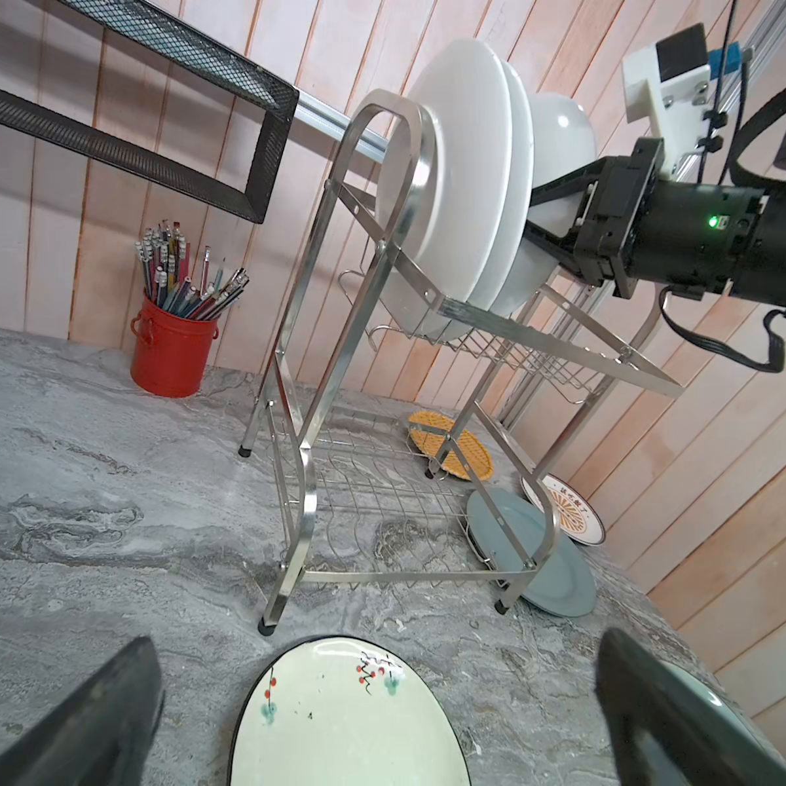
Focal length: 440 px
Where does the cream floral plate at (344,718) sit relative to the end effector, in its frame, along all three axes? In cm, please. Leave out the unit. Positive means left and up and forward. +2.5, -30.1, +16.2
